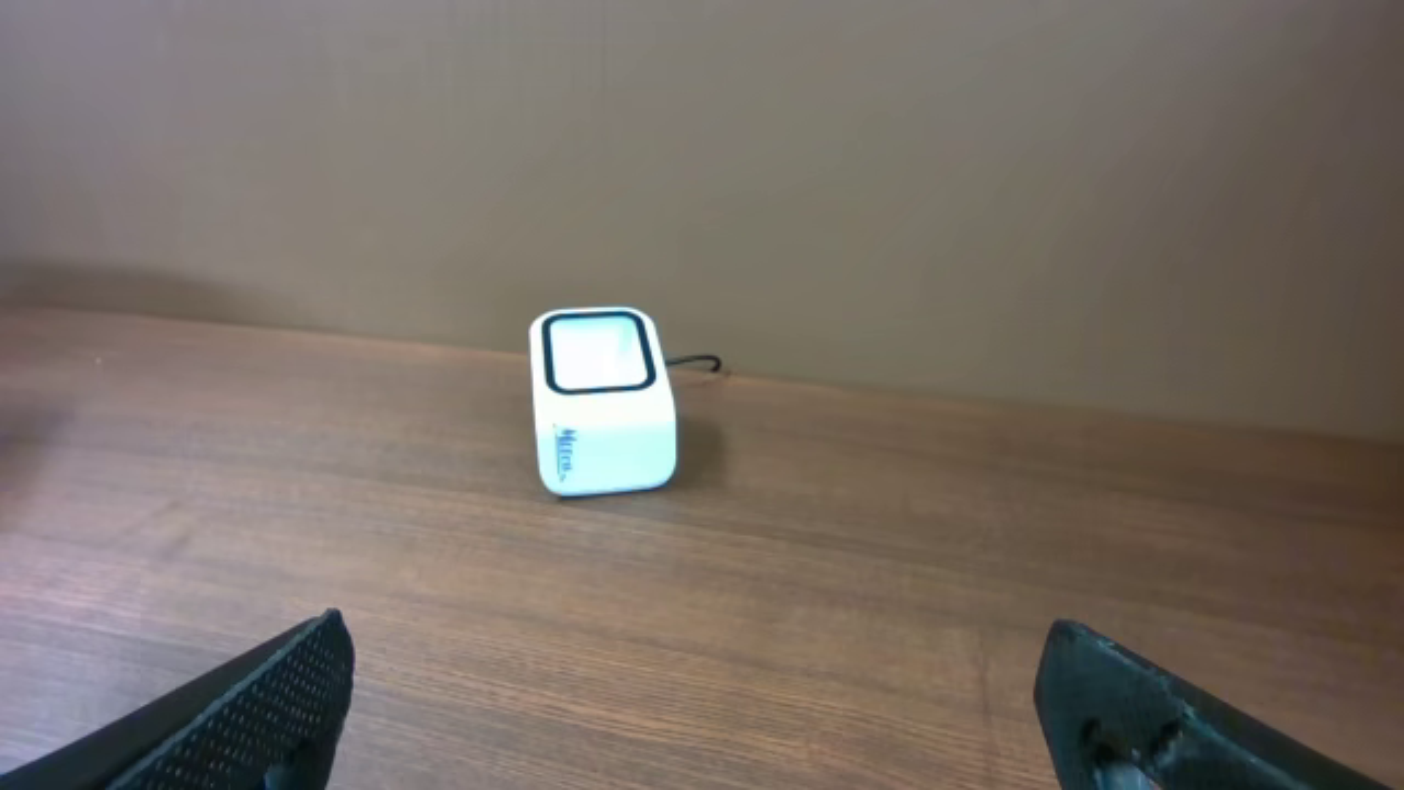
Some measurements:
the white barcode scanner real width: 9 cm
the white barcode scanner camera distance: 46 cm
